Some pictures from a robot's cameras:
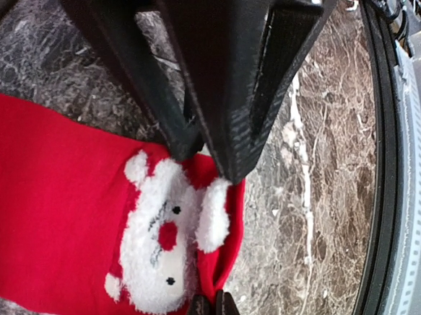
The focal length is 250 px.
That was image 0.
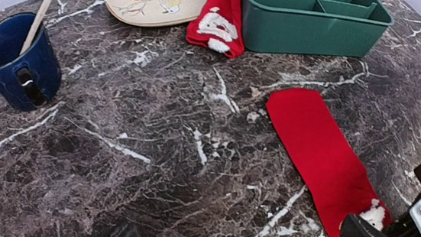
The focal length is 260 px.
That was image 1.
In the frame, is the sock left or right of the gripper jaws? right
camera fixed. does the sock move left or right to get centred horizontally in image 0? right
